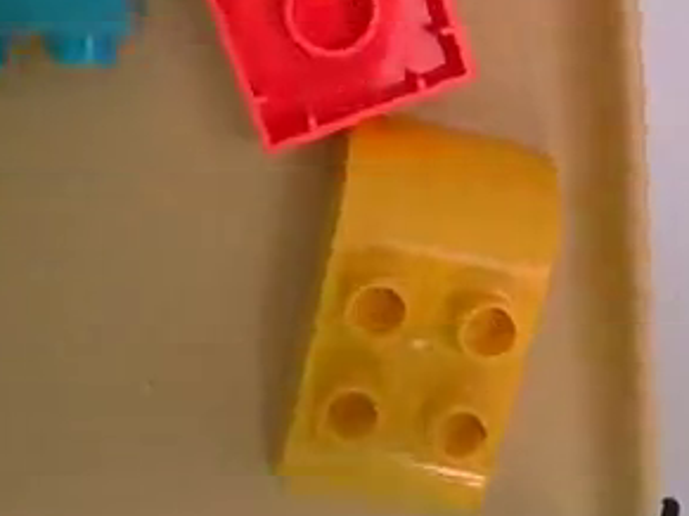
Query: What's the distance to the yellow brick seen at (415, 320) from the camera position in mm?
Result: 132
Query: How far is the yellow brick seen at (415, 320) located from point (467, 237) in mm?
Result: 14
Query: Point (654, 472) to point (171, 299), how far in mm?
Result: 90
